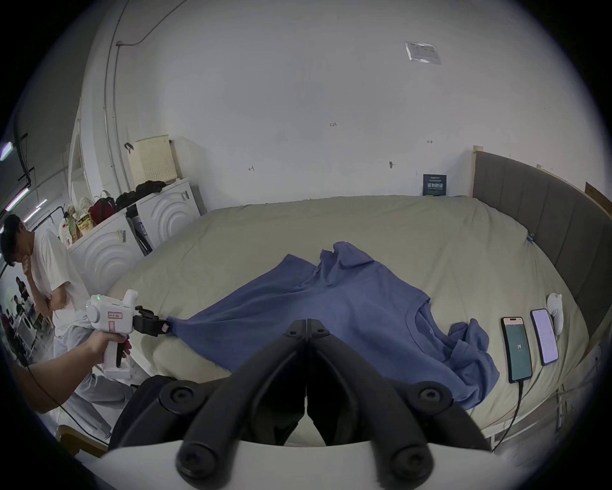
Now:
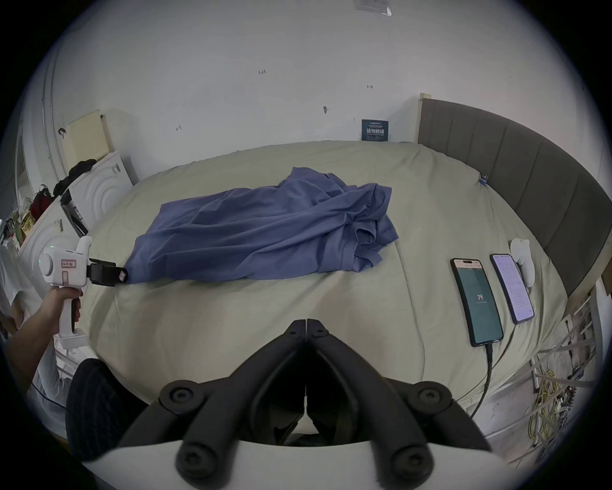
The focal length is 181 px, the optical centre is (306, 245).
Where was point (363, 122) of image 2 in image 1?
[425, 176]
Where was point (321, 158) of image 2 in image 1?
[394, 218]
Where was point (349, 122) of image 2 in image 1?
[411, 177]
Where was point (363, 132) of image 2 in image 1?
[424, 186]
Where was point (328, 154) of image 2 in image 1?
[400, 214]
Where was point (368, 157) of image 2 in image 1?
[435, 218]
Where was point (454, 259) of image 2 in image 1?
[503, 318]
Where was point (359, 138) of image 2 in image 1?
[420, 193]
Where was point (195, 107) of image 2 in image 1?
[268, 151]
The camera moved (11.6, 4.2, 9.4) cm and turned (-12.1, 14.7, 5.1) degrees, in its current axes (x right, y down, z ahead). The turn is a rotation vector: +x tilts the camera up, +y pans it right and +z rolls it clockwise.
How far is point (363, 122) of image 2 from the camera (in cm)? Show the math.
In image 1: (425, 176)
Lens distortion: too large to triangulate
Depth ≈ 91.5 cm
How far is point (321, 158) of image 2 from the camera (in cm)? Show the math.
In image 1: (394, 218)
Lens distortion: too large to triangulate
Depth ≈ 64.6 cm
